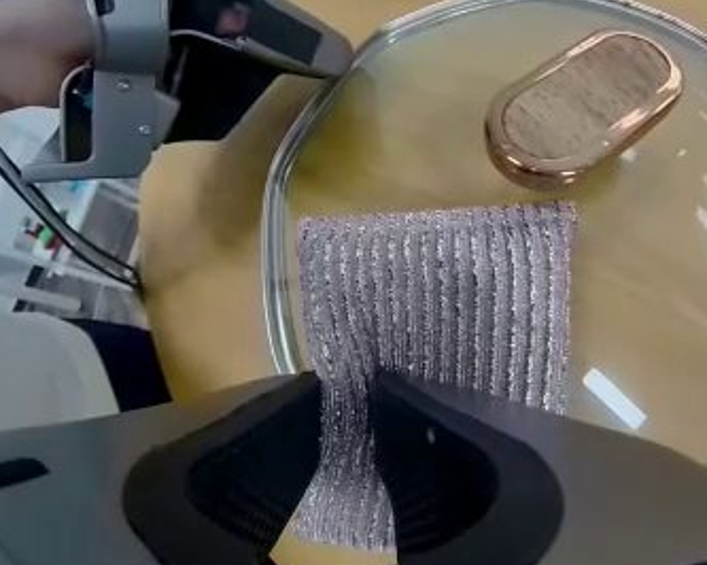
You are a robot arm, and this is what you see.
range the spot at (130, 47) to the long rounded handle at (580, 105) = 16 cm.
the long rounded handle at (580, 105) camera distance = 7 cm.
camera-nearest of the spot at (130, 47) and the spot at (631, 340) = The spot at (130, 47).
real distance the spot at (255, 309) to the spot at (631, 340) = 19 cm.
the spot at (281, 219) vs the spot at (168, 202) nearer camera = The spot at (281, 219).
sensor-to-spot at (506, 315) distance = 10 cm.
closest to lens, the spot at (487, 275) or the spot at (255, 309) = The spot at (487, 275).
